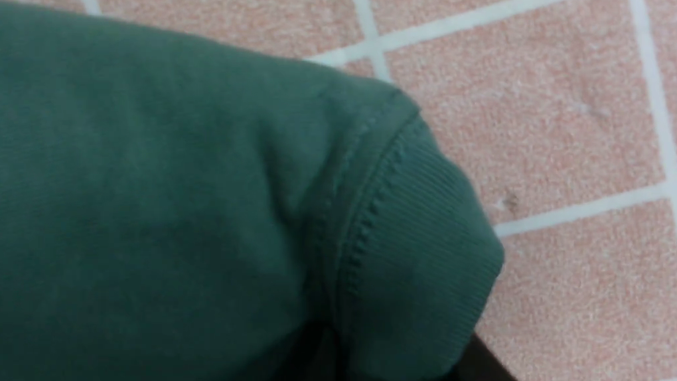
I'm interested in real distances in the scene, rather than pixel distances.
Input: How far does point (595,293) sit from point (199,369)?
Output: 0.077 m.
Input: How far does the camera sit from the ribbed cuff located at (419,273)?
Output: 0.095 m.
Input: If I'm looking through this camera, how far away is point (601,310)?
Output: 0.116 m.
